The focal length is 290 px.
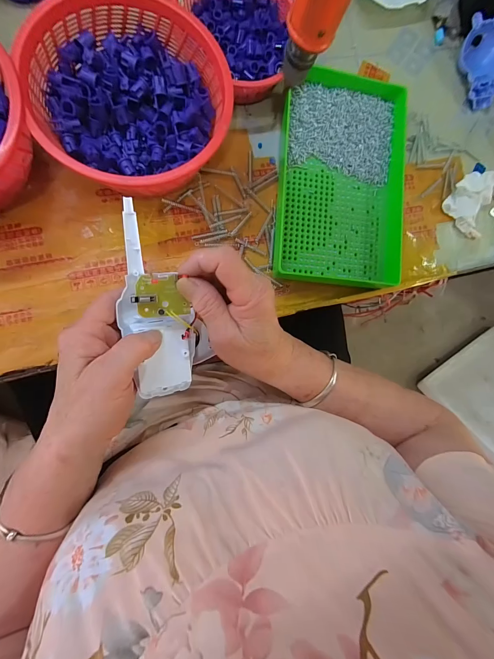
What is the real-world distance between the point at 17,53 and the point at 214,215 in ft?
0.673

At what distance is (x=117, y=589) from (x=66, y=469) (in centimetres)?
8.5

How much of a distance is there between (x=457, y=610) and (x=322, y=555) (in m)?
0.065

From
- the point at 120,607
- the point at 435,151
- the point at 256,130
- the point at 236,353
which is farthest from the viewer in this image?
the point at 435,151

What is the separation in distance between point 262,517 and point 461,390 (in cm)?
121.8

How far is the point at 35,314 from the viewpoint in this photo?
307 millimetres

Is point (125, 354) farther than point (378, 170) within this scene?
No

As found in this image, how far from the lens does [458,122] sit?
40.7 cm

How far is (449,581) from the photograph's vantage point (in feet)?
0.498

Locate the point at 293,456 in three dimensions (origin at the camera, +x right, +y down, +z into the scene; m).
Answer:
(0.033, 0.089, 0.206)

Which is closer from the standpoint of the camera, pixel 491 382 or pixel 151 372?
pixel 151 372

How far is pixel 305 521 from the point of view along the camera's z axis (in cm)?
17.4

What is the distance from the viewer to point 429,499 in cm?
18.8

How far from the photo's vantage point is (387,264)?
357 mm

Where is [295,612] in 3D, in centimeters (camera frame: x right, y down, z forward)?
(2.5, 14.7, 15.2)

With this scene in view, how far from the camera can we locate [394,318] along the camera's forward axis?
1182 millimetres

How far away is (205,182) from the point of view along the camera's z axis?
0.340 meters

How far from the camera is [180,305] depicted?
0.803 feet

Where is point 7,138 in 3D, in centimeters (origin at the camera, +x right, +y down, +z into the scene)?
(-19.2, -15.3, 23.5)

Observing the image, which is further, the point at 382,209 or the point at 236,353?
the point at 382,209

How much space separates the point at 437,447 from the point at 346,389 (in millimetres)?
94

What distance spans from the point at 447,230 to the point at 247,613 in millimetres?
467

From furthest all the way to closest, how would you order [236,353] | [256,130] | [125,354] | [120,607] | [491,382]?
[491,382] → [256,130] → [236,353] → [125,354] → [120,607]
